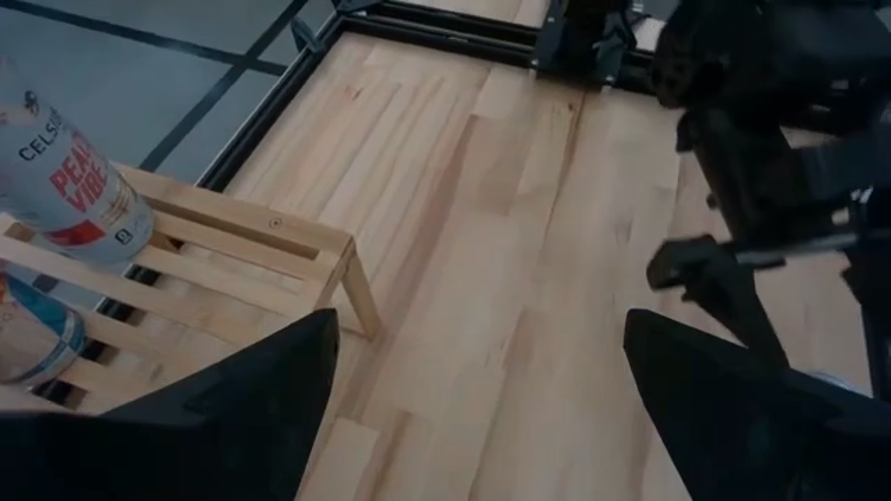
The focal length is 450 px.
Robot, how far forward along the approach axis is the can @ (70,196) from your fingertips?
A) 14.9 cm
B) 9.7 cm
A
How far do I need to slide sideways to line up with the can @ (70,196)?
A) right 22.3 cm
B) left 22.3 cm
B
